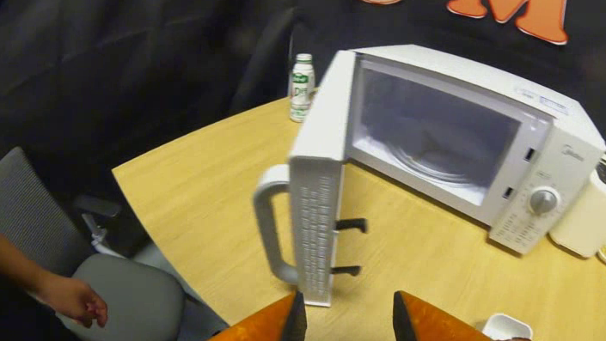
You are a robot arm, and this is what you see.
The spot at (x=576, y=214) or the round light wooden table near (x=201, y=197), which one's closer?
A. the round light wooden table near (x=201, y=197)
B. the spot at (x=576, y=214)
B.

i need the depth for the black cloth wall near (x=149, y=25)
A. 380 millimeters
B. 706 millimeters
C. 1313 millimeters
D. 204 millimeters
B.

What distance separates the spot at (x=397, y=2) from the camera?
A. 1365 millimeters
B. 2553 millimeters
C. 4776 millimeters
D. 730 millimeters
D.

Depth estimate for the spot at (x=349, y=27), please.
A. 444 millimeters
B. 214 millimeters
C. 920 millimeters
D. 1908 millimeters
C.

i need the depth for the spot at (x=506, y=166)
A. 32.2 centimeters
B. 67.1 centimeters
A.

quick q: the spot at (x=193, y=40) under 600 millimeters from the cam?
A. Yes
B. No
B.

